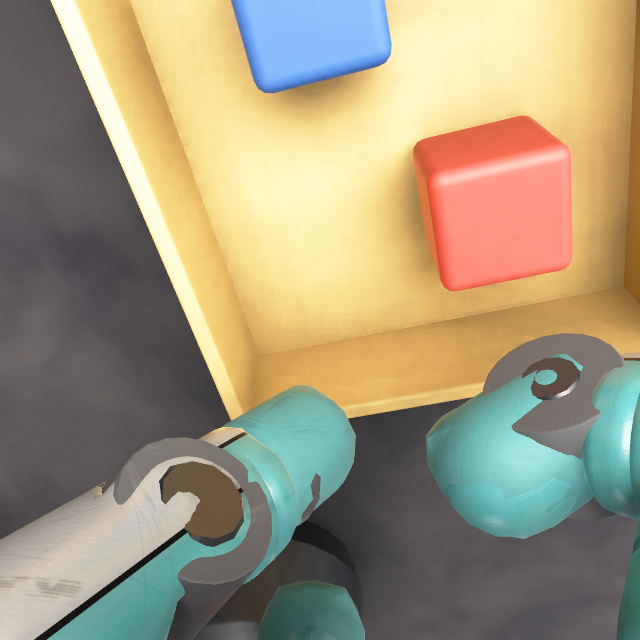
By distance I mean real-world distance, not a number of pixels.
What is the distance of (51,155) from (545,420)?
0.423 feet

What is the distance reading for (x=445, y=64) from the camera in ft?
0.414

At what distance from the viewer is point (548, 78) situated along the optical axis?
0.127 metres

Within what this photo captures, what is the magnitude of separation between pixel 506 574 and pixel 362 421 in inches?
4.01

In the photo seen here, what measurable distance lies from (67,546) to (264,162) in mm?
99

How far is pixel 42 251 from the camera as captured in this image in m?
0.157

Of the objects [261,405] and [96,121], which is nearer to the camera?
[261,405]

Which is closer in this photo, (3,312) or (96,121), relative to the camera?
(96,121)

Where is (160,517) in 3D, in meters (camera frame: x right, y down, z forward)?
(-0.020, 0.025, 0.072)

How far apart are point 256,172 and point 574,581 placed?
20.8 centimetres

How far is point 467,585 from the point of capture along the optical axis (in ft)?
0.774

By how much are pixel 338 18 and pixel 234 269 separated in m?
0.072

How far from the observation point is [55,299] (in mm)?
165

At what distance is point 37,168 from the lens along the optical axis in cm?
14.5

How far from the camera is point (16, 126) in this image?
0.139 m

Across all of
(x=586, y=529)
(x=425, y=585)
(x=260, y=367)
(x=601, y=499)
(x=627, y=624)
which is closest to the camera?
(x=627, y=624)

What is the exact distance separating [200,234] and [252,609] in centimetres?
12.0

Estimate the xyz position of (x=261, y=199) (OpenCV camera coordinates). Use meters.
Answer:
(-0.015, -0.030, 0.143)

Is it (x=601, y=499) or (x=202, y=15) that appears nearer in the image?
(x=601, y=499)

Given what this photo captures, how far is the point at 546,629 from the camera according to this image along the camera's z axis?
25.2cm

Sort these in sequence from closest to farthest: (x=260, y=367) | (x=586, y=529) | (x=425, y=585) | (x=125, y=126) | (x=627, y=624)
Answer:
(x=627, y=624) → (x=125, y=126) → (x=260, y=367) → (x=586, y=529) → (x=425, y=585)

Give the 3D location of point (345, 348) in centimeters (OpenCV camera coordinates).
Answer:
(0.7, 0.8, 16.1)

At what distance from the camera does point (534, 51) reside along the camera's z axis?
12.5cm
